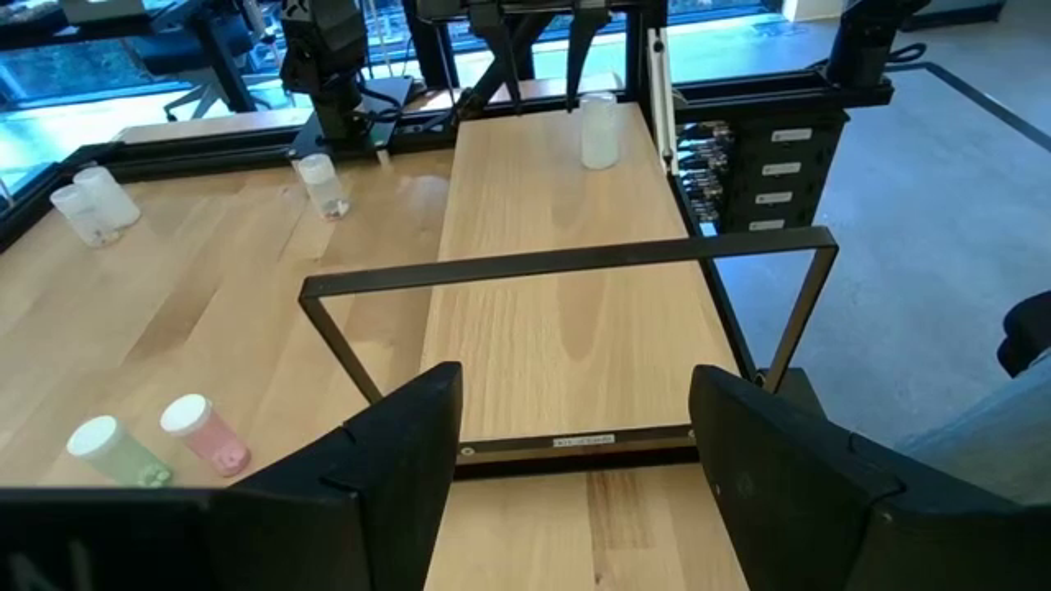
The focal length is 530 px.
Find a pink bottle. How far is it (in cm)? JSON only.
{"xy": [191, 421], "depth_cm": 31.5}
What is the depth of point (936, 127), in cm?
220.1
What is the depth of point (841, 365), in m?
1.375
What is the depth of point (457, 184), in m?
0.508
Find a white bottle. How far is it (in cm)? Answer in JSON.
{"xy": [92, 179], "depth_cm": 56.4}
